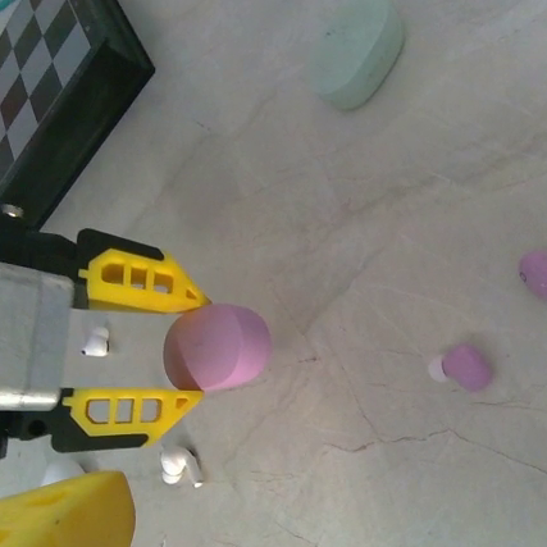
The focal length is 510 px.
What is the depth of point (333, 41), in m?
0.266
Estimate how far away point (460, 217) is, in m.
0.239
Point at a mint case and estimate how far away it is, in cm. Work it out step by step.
Pixel: (356, 55)
Opposite edges: (325, 31), (389, 70)
Apparent size = sqrt((389 - 325)**2 + (70 - 31)**2) = 75 px
True size ~ 4.1 cm
Distance from the camera = focal length * true size / apparent size = 510 * 4.1 / 75 = 27.9 cm
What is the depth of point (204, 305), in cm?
24.7
